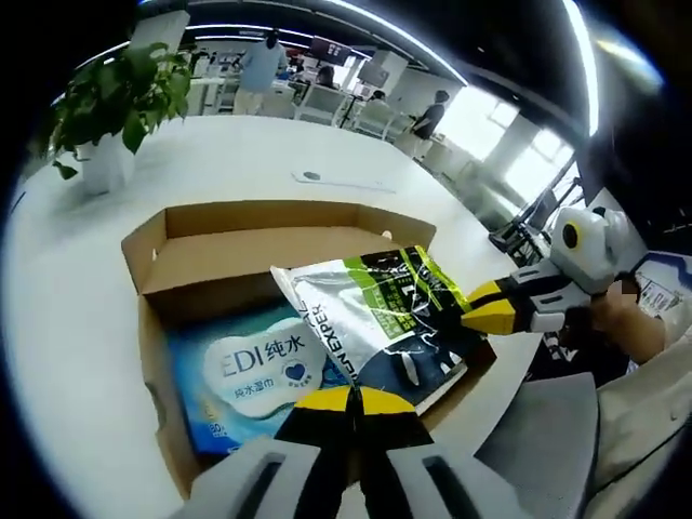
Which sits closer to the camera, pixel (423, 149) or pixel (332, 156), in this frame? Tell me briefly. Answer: It looks like pixel (332, 156) is nearer.
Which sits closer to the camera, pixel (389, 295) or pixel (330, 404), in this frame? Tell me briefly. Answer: It looks like pixel (330, 404) is nearer.
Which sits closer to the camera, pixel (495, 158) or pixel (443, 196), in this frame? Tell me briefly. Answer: It looks like pixel (443, 196) is nearer.
